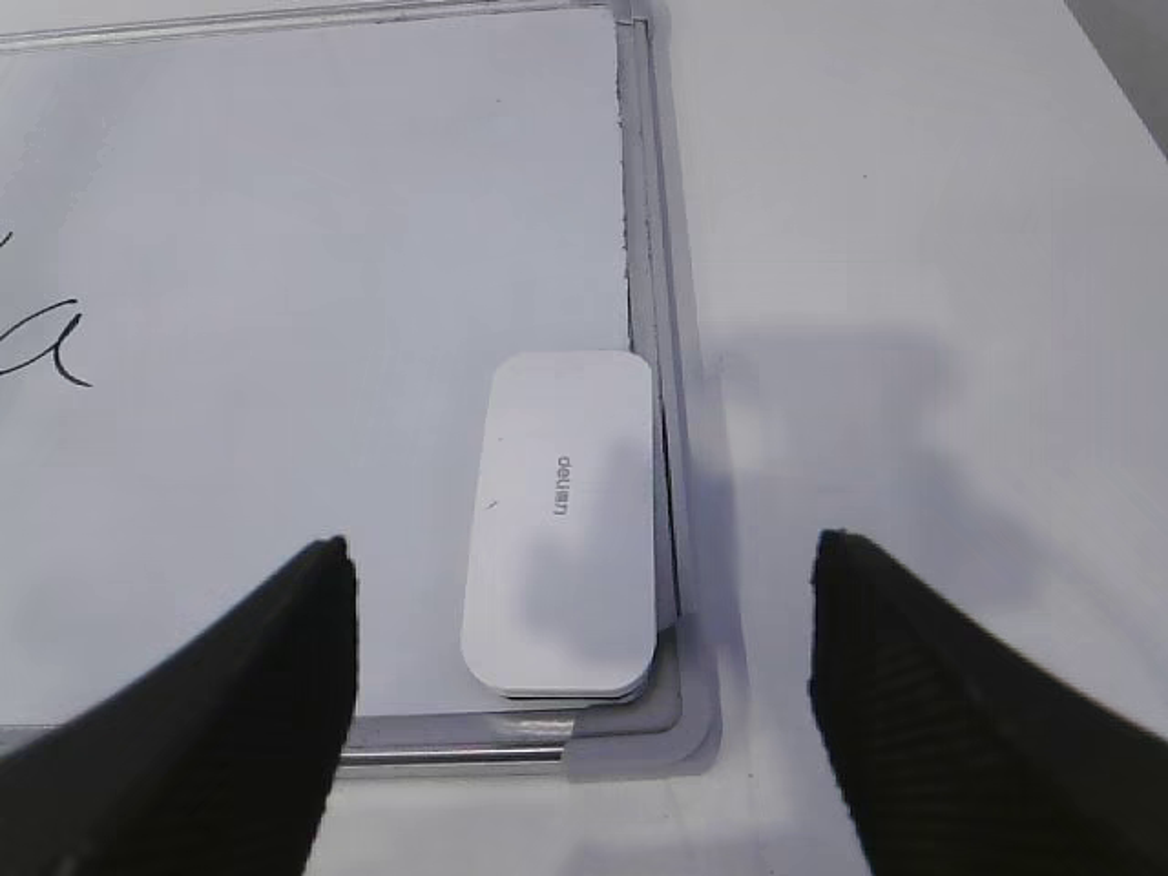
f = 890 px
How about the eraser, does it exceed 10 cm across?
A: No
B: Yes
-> A
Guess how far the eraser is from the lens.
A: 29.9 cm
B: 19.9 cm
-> A
